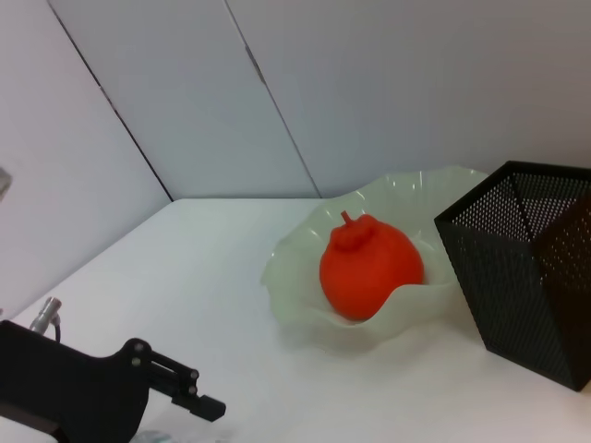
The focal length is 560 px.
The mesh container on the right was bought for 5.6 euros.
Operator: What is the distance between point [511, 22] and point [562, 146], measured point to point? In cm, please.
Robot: 12.4 cm.
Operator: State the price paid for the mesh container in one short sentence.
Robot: The mesh container cost 5.6 euros.
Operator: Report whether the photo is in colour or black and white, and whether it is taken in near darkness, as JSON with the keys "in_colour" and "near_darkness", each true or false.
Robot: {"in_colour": true, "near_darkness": false}
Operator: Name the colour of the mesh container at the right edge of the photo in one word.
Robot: Black
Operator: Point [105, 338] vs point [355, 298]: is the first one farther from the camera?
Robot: Yes.
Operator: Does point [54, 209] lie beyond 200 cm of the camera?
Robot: No.
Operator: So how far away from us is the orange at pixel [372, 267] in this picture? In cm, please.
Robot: 45.2 cm.
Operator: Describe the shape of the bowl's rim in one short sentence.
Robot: The bowl's rim is wavy and uneven.
